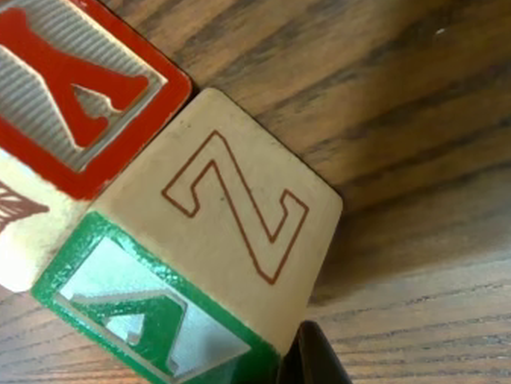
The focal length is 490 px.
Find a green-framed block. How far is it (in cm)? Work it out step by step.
Position in the image: (108, 284)
Opposite edges: (59, 250), (238, 379)
Size in pixels = √((238 − 59)² + (379 − 250)²) = 221 px
True size ≈ 3.1 cm
Distance from the camera = focal length × true size ÷ size in pixels = 490 × 3.1 ÷ 221 = 6.9 cm
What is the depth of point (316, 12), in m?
0.066
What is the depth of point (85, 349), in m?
0.152
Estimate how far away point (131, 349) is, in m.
0.073
